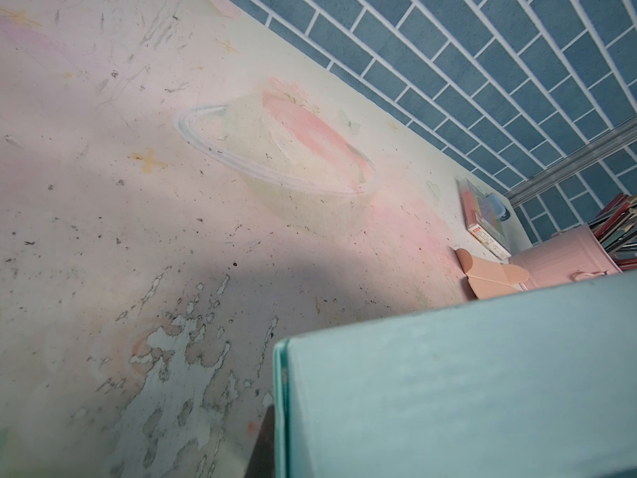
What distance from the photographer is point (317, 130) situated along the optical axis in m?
0.375

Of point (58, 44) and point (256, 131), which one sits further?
point (256, 131)

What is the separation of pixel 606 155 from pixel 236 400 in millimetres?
960

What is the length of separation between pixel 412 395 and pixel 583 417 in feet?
0.128

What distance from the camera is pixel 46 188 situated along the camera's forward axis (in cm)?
14.6

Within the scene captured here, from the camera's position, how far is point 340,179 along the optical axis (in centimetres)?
34.8

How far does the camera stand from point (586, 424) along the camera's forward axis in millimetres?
66

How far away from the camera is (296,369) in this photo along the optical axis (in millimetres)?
64

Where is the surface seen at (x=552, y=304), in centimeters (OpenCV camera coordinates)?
(7.1, 1.9, 9.1)

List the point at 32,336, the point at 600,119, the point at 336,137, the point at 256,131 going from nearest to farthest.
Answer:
the point at 32,336, the point at 256,131, the point at 336,137, the point at 600,119

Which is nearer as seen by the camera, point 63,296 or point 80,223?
point 63,296

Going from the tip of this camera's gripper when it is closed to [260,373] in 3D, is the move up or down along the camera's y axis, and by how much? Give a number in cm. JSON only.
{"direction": "down", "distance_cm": 2.6}

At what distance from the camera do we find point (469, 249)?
481mm

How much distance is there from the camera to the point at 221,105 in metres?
0.280

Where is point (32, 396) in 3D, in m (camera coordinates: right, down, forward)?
(-0.130, 0.066, 0.102)

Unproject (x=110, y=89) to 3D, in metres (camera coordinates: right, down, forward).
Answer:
(-0.169, -0.113, 0.208)

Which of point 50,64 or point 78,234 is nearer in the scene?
point 78,234

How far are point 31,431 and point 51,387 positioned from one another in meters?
0.017

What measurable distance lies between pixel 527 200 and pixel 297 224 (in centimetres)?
83.6

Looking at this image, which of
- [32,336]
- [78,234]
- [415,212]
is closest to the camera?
[32,336]

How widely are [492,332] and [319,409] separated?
0.175ft

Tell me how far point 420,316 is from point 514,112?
2.425ft

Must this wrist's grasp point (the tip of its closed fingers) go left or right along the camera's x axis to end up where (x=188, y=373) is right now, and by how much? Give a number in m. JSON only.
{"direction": "left", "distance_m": 0.065}

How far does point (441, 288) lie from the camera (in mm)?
362

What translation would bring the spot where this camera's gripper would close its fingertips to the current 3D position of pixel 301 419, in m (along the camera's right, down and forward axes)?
(0.008, -0.021, -0.032)

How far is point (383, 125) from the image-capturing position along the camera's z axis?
1.721 ft

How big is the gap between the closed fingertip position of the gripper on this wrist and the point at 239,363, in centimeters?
8.7
